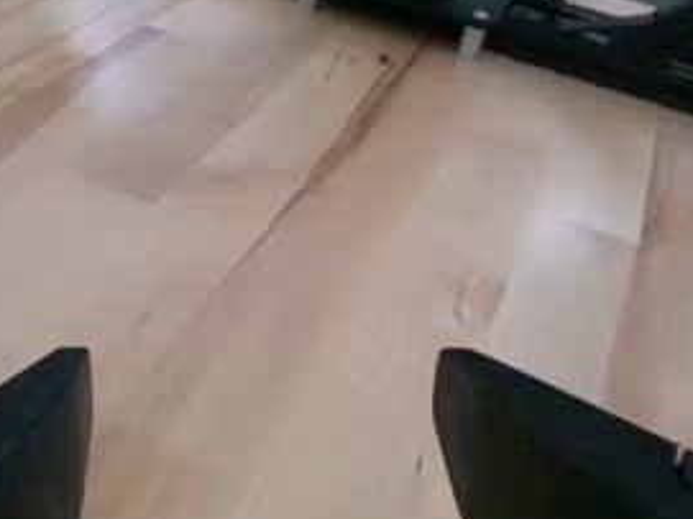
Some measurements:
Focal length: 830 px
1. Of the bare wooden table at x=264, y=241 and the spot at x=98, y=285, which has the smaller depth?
spot at x=98, y=285
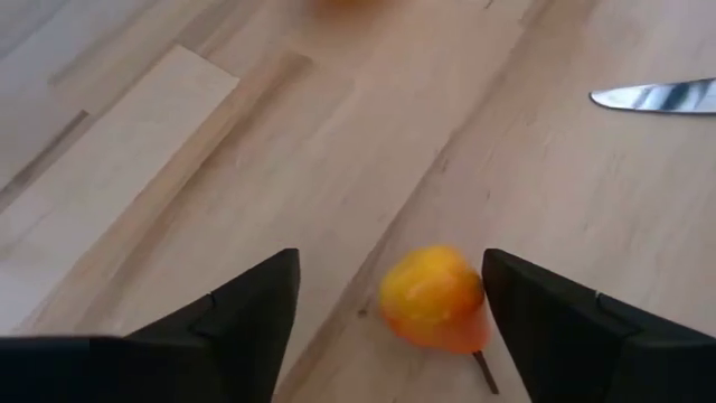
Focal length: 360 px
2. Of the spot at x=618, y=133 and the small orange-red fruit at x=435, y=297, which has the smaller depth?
small orange-red fruit at x=435, y=297
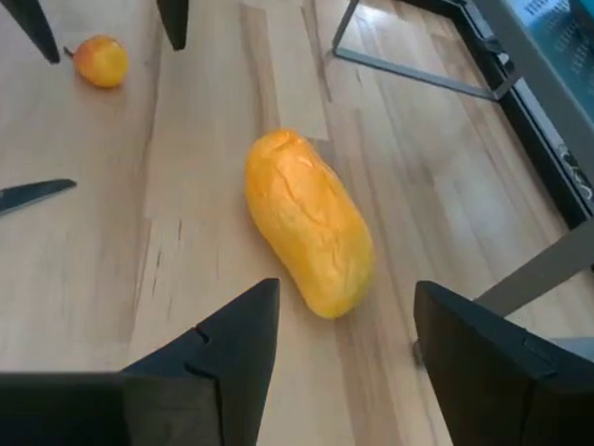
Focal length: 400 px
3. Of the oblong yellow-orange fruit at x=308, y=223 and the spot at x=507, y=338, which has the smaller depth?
spot at x=507, y=338
